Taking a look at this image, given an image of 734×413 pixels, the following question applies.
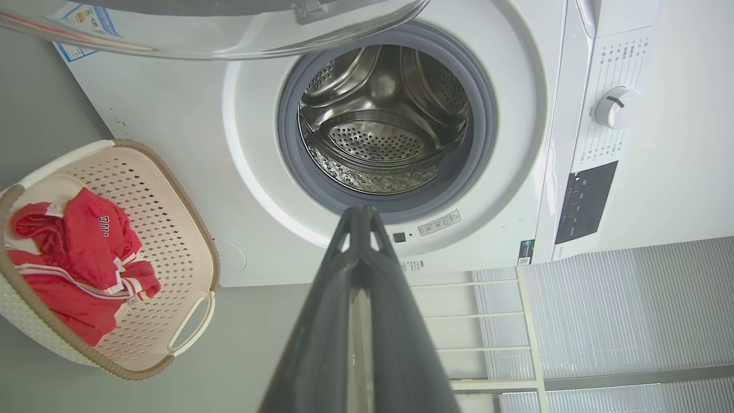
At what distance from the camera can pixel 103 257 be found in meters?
0.379

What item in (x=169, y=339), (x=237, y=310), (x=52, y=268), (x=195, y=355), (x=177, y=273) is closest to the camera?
(x=52, y=268)

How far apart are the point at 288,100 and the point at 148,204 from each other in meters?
0.307

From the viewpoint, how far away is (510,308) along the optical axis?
1.670 m

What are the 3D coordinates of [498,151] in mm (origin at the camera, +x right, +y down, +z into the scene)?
(215, -76, 450)

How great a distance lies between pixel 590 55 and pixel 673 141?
244 mm

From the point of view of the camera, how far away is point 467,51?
379 mm

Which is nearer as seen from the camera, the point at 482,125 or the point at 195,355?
the point at 482,125

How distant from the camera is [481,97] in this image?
41.0 centimetres

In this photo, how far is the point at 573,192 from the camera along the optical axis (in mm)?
470

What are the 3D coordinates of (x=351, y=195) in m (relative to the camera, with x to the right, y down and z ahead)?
(-0.025, -0.005, 0.569)

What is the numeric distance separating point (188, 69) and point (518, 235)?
612mm

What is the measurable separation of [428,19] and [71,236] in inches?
21.94

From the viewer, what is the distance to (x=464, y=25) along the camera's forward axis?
0.363 m

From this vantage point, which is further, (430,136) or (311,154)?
(430,136)

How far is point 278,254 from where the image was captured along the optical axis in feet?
1.997

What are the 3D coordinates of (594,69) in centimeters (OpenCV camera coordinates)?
(31.0, -17.3, 36.5)

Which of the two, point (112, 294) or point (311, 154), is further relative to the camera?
point (311, 154)

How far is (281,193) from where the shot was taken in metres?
0.535

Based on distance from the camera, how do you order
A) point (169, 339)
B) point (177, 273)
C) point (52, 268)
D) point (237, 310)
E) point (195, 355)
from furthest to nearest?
1. point (237, 310)
2. point (195, 355)
3. point (177, 273)
4. point (169, 339)
5. point (52, 268)

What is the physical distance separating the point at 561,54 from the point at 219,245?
688 millimetres

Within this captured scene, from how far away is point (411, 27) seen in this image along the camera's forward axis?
0.369m

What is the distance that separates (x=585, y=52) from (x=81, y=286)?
733 mm
